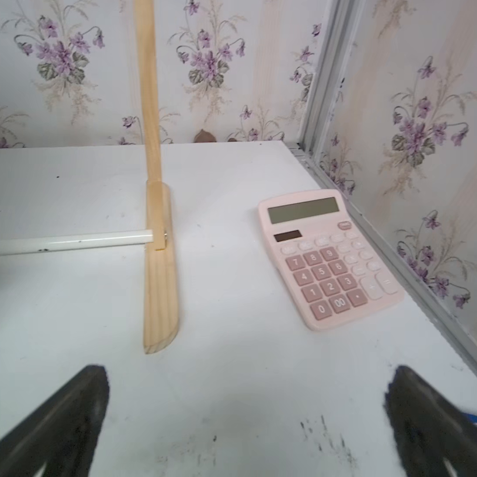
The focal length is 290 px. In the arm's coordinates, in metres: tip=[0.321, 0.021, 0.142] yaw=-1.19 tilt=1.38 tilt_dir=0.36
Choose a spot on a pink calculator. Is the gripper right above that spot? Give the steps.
Pink calculator: at (329, 258)
Going straight down, the gripper lands: below the picture
Offset right in the picture ≈ 0.105 m
Offset up in the picture ≈ 0.173 m
Picture right, in the arm's axes = (cos(yaw), sin(yaw)) = (cos(-1.19), sin(-1.19)) = (0.372, -0.928)
Picture up, in the arm's axes = (-sin(yaw), cos(yaw)) = (0.928, 0.372)
Move = offset right · picture right + offset up · picture up = 0.105 · (0.372, -0.928) + 0.173 · (0.928, 0.372) = (0.200, -0.033) m
Target = tip + move = (0.321, 0.021) + (0.200, -0.033) = (0.521, -0.012) m
Length of the move = √(0.200² + (-0.033)²) = 0.203 m
Lined up (within 0.02 m)? 0.203 ≥ 0.02, so no
